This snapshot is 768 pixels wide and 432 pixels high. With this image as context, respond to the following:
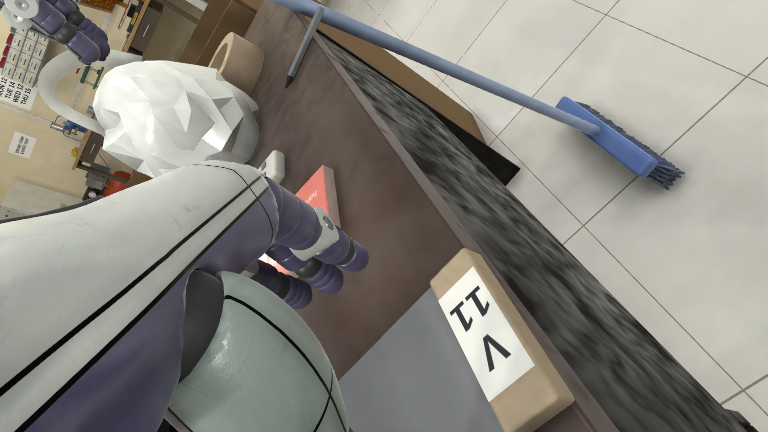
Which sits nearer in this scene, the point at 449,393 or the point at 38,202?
the point at 449,393

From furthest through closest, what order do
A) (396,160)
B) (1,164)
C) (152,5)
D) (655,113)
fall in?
1. (1,164)
2. (152,5)
3. (655,113)
4. (396,160)

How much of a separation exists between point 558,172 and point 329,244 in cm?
100.7

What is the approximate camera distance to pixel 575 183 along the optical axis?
1.017 metres

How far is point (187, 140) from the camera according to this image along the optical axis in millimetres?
471

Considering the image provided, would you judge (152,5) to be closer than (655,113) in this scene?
No

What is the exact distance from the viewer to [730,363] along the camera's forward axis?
2.302 ft

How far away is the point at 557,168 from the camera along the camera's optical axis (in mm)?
1068

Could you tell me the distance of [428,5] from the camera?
5.891 feet

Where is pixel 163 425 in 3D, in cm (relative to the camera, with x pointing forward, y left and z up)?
(37.7, 19.1, -18.2)

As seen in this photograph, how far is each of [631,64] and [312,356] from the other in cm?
115.7

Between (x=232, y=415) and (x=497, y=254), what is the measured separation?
0.293 m

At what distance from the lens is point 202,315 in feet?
0.249

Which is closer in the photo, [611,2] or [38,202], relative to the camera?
[611,2]

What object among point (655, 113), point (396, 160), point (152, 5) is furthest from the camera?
point (152, 5)

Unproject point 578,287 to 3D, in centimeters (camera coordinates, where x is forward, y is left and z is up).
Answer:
(43.7, -19.5, -7.2)

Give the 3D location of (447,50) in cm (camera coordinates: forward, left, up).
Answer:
(158.7, -23.2, 60.4)

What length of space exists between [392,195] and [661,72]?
0.946 meters

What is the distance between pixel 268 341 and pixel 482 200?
0.429 meters

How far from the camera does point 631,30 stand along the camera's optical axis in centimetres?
103.8

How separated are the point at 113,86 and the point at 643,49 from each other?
3.482 ft

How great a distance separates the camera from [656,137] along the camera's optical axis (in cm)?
91.0

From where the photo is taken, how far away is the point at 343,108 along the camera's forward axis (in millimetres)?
375
